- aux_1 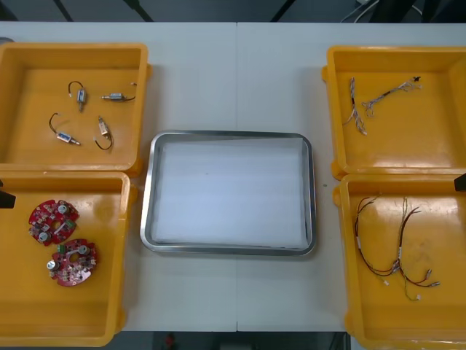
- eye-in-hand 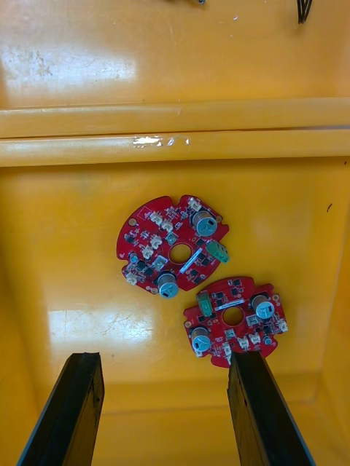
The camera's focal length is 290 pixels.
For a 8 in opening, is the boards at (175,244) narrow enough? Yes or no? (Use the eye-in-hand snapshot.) Yes.
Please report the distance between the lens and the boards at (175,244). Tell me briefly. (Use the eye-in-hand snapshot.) Depth: 9.3 in.
